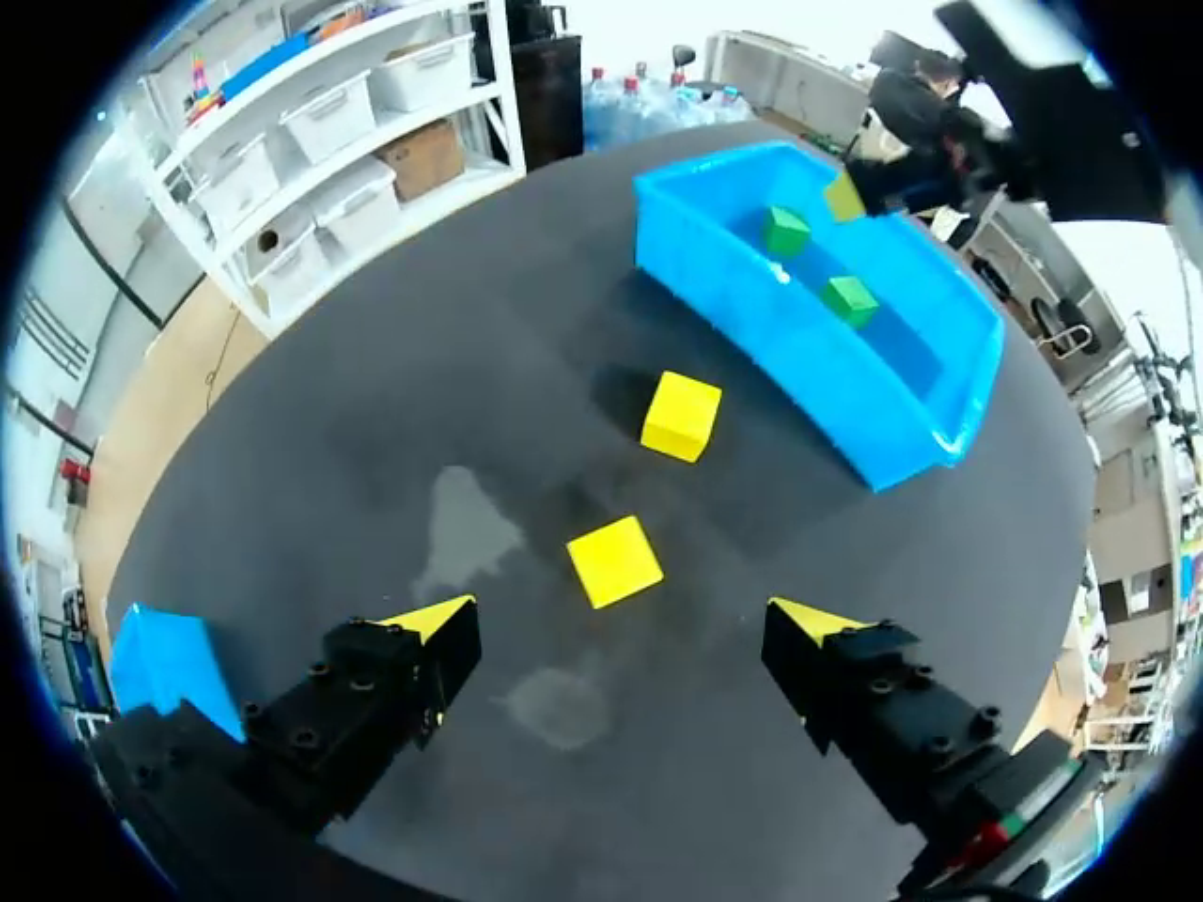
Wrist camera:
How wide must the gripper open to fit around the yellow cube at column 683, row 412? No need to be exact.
approx. 3 cm
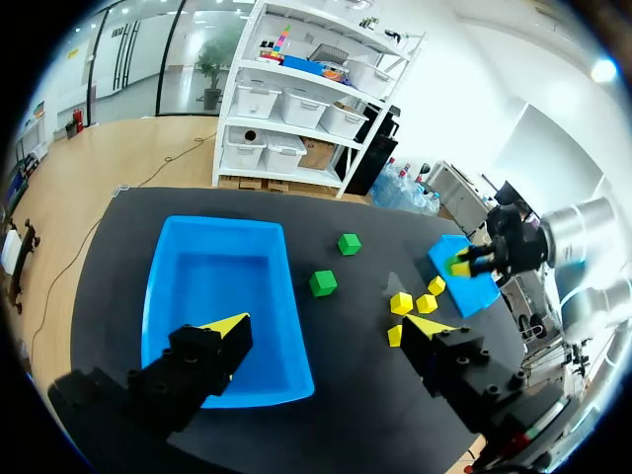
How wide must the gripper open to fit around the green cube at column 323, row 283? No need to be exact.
approx. 4 cm
